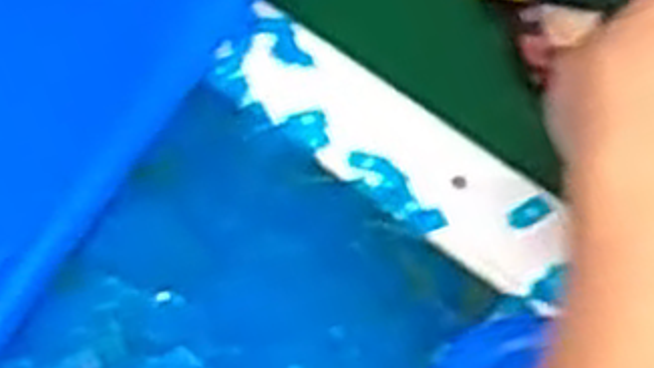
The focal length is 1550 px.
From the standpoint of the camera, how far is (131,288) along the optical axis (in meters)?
0.47

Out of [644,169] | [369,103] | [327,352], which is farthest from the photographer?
[369,103]

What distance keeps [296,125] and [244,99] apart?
0.80 inches

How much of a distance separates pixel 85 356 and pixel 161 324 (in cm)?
2.5

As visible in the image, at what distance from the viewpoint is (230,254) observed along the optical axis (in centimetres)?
48.2

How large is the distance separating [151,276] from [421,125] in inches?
4.26

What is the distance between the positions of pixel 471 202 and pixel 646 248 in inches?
5.53

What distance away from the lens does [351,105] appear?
0.52m

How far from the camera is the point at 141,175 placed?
48.7 cm

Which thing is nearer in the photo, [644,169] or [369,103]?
[644,169]

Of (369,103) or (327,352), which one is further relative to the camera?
(369,103)

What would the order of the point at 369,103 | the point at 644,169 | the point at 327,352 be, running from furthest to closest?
the point at 369,103, the point at 327,352, the point at 644,169

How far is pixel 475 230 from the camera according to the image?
0.50 metres

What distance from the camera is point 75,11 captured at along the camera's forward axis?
51.1 cm

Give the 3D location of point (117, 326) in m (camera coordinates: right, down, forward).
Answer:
(-0.062, 0.043, 0.460)

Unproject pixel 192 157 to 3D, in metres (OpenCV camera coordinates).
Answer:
(-0.043, -0.008, 0.495)

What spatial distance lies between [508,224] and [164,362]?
0.12 m

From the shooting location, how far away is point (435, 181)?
0.51 meters

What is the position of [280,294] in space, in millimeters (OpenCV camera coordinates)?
(-14, 34, 479)

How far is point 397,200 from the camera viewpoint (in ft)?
1.66

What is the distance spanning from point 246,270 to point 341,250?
32 mm

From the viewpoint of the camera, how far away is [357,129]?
1.691 ft
